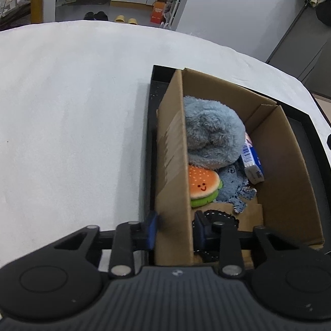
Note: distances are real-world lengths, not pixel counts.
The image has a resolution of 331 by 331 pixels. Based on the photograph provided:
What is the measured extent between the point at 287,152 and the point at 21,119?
385 mm

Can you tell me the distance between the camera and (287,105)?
367 millimetres

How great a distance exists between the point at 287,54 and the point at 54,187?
180.5cm

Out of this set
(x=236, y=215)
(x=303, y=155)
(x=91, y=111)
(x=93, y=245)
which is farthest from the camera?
(x=303, y=155)

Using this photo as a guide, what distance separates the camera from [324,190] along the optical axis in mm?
319

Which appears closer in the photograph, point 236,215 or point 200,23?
point 236,215

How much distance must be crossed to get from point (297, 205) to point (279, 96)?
0.436 m

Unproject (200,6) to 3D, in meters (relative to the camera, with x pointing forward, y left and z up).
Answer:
(1.049, -0.242, 1.218)

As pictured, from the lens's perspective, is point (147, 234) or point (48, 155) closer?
point (147, 234)

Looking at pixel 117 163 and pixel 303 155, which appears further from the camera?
pixel 303 155

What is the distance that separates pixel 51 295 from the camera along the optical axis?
0.134ft

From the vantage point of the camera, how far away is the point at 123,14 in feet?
5.252

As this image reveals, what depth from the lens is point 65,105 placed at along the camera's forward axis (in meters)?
0.263

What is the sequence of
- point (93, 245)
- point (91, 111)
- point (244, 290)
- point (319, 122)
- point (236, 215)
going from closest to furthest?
point (244, 290)
point (93, 245)
point (236, 215)
point (91, 111)
point (319, 122)

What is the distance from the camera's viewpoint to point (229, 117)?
0.616 feet

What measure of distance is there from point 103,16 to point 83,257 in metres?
2.133

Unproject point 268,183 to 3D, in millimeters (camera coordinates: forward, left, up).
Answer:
(228, -138, -24)

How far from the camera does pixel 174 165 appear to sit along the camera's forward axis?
148mm

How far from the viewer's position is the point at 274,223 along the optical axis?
0.666 ft

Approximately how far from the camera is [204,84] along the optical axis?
0.209m

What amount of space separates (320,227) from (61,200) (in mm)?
284

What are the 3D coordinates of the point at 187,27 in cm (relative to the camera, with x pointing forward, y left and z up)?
(121.9, -15.8, 111.0)

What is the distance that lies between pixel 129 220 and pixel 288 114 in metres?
0.436
